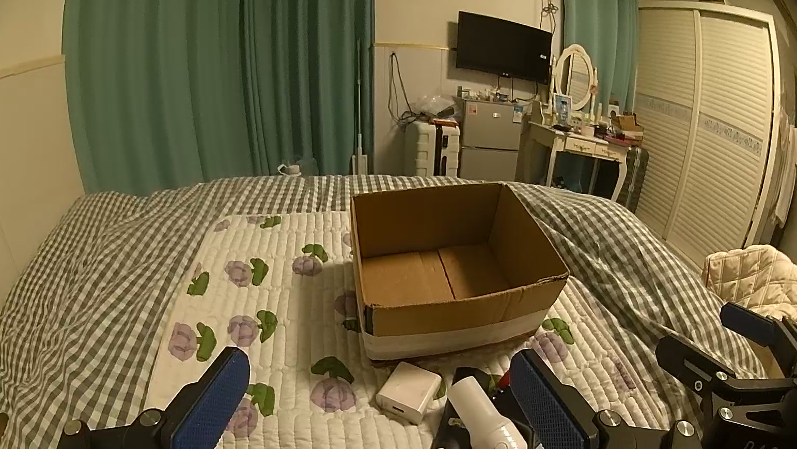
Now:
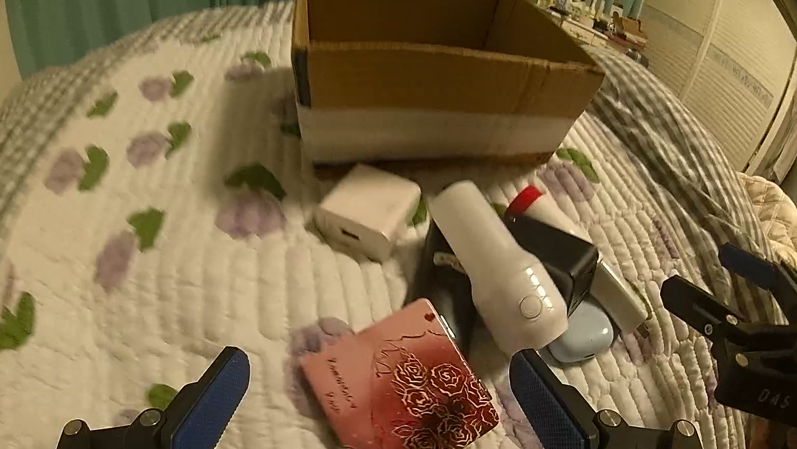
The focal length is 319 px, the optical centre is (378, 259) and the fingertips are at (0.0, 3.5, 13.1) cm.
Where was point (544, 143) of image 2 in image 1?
[528, 326]
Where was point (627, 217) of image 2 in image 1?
[594, 366]
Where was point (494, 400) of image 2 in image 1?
out of view
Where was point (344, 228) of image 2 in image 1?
[394, 406]
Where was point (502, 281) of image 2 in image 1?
[485, 435]
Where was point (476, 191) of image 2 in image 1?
[474, 381]
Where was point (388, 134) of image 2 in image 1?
[420, 345]
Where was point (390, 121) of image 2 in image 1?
[421, 338]
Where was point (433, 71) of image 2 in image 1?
[448, 314]
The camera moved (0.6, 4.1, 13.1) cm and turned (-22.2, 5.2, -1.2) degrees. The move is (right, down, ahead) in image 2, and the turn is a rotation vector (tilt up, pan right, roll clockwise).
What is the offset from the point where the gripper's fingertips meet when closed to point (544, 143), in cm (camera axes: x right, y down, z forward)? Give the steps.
Same point in image 1: (528, 326)
Lens distortion: too large to triangulate
Estimated depth ~ 21.8 cm
Right of the camera ~ 13.3 cm
Down from the camera ~ -9.3 cm
Offset = (right, down, depth) - fingertips = (13.3, -9.3, 21.8) - (0.0, 3.5, 13.1) = (13.3, -12.8, 8.7) cm
Would the fingertips close on that exact spot? no
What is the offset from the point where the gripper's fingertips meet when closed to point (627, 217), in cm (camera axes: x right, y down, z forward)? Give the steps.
Same point in image 1: (594, 366)
Lens distortion: too large to triangulate
Estimated depth ~ 21.2 cm
Right of the camera ~ 21.7 cm
Down from the camera ~ -3.7 cm
Offset = (right, down, depth) - fingertips = (21.7, -3.7, 21.2) - (0.0, 3.5, 13.1) = (21.7, -7.2, 8.1) cm
Would the fingertips close on that exact spot? no
